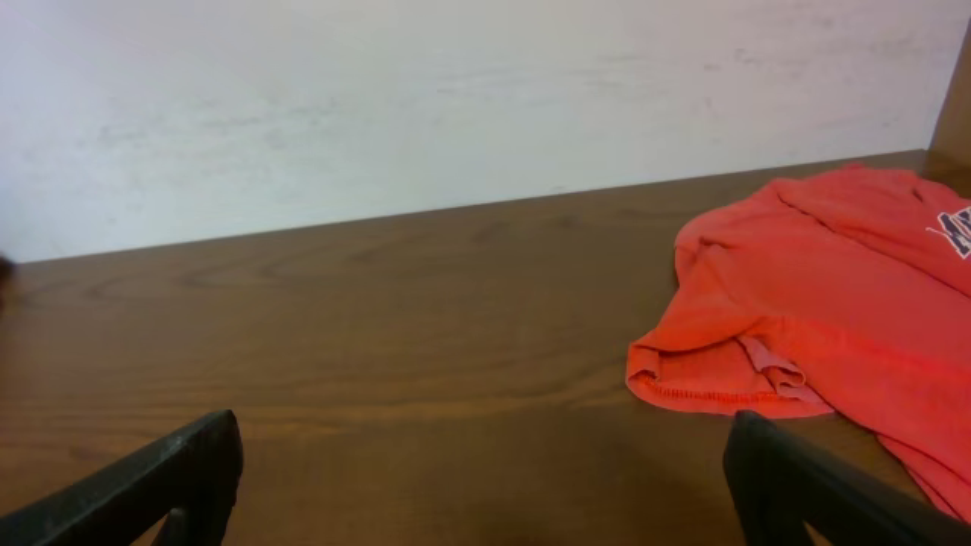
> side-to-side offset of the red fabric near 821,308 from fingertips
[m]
right: 0.236 metres
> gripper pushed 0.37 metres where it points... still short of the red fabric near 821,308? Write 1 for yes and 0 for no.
0
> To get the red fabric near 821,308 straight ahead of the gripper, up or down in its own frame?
down
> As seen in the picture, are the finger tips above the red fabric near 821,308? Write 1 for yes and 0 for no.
0
